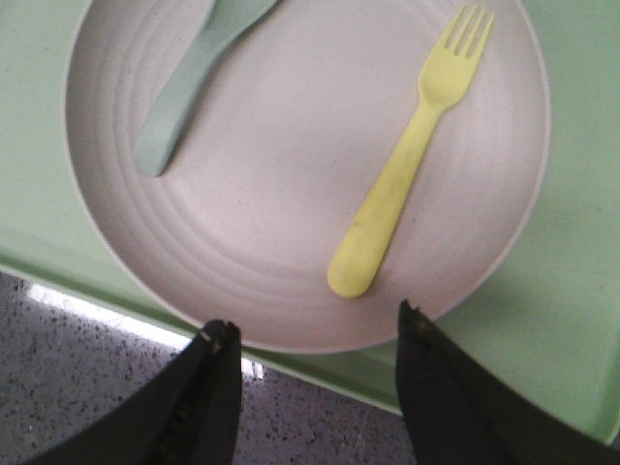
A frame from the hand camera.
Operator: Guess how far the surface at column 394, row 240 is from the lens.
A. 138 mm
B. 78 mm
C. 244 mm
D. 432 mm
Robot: C
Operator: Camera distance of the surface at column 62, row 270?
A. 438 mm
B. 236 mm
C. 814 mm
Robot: B
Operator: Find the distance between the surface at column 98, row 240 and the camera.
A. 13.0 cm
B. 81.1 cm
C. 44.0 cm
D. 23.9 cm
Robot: D
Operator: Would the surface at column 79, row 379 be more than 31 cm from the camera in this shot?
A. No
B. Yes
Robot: A
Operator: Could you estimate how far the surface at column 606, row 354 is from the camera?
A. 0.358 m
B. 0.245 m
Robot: B
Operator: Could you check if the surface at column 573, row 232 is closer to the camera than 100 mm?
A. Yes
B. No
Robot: B
